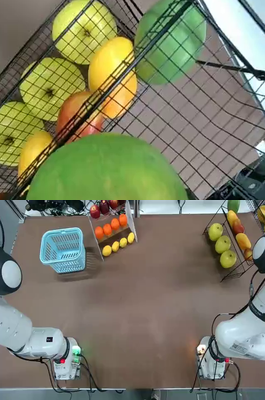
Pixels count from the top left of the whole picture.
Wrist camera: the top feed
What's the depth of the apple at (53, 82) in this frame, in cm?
About 41.7 cm
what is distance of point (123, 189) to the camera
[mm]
About 102 mm
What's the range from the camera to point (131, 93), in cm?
About 35.1 cm
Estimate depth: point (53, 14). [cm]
About 48.9 cm
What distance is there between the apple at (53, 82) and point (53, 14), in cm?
About 15.5 cm
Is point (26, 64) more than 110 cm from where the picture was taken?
No
